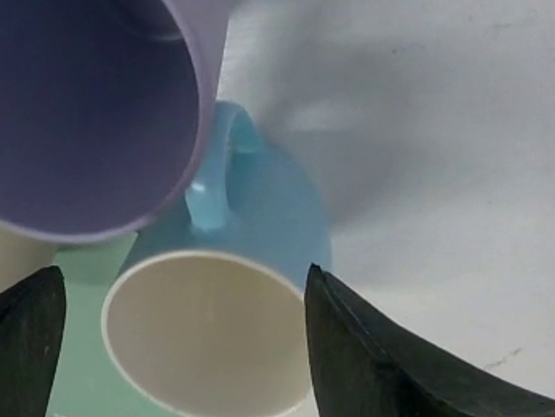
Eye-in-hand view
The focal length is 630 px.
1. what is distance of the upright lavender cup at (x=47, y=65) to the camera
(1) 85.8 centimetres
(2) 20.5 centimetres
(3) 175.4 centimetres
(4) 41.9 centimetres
2
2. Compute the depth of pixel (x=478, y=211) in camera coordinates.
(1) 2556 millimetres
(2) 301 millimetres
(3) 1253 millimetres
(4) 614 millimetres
2
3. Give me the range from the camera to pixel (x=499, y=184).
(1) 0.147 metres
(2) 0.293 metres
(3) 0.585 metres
2
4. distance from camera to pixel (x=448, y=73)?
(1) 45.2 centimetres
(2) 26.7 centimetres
2
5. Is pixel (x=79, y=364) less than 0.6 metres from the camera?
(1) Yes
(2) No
1
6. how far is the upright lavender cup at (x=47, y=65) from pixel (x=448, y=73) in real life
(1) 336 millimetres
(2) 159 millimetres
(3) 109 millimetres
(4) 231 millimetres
2
